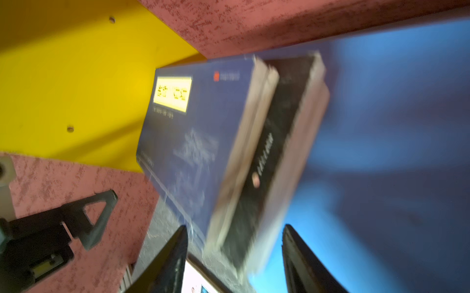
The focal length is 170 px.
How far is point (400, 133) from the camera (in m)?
0.096
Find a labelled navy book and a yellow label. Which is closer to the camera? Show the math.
Labelled navy book: at (209, 104), depth ~ 13.3 cm
Yellow label: at (173, 88), depth ~ 18.4 cm
Depths: 13.3 < 18.4
Answer: labelled navy book
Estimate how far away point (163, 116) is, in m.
0.195
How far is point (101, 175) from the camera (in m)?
0.486
